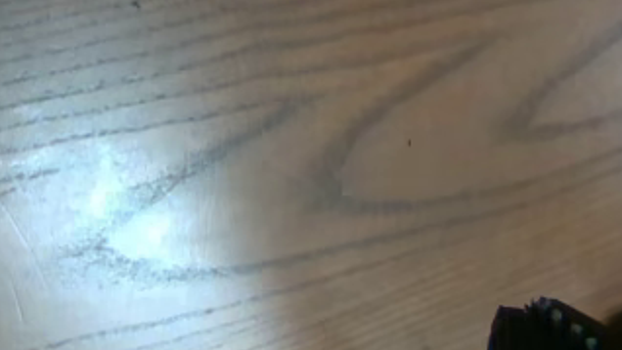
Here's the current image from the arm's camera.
Give me the range from the camera to the spot at 583,268. In inches, please. Answer: 14.6
Is it the spot at 233,57 or the spot at 145,341 that's farther from the camera? Answer: spot at 145,341
how far the spot at 233,57 from the spot at 568,216
In inches, please. Answer: 8.1
Which is at a greater distance from the camera, the spot at 329,294 or the spot at 568,216? Answer: spot at 568,216
From the viewpoint of this shot, is the spot at 298,264 under 5 inches away? Answer: no
Distance between the spot at 145,341 and the spot at 562,110 please
In inches, please. Answer: 8.3
